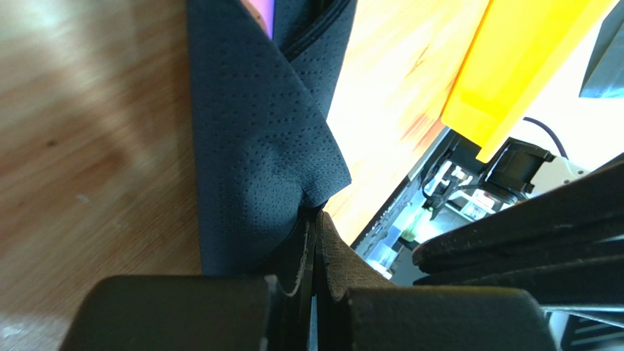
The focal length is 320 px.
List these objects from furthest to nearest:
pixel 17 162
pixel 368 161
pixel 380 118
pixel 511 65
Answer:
pixel 511 65 > pixel 368 161 > pixel 380 118 > pixel 17 162

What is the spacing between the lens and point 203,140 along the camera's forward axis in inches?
2.51

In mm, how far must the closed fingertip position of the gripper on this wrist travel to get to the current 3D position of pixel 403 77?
82

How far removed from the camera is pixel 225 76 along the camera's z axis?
57 millimetres

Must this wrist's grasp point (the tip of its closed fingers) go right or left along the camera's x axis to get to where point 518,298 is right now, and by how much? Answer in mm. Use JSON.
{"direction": "right", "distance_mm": 22}

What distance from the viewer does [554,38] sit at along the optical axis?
0.200 meters

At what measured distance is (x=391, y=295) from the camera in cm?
3.2

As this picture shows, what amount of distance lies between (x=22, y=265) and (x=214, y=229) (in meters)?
0.037

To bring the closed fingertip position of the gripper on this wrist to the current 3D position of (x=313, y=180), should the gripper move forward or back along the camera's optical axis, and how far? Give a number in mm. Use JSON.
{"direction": "back", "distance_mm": 50}

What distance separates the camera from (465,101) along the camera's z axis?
287 millimetres

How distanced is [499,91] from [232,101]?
259 mm

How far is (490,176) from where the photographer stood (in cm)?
46.1

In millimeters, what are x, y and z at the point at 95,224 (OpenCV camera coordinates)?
(-41, 9, 58)

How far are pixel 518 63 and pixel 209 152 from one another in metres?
0.248

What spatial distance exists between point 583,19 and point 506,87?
6.8 centimetres

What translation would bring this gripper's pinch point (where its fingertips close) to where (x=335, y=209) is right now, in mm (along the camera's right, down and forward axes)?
(12, 1, 45)

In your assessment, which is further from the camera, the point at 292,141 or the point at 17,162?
the point at 292,141

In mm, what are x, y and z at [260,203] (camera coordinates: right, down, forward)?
(-15, 7, 85)

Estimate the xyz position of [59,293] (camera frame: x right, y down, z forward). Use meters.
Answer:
(-0.050, 0.022, 0.061)

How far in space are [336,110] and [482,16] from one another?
18.3 cm

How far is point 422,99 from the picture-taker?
0.220 m

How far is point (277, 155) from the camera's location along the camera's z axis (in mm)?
79

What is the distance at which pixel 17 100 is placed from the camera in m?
0.039

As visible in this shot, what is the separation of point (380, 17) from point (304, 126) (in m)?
0.053

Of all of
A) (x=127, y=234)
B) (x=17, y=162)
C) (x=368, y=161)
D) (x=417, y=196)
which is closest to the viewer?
(x=17, y=162)

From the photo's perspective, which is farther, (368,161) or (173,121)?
(368,161)

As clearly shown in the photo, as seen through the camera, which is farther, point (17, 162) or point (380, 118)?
point (380, 118)
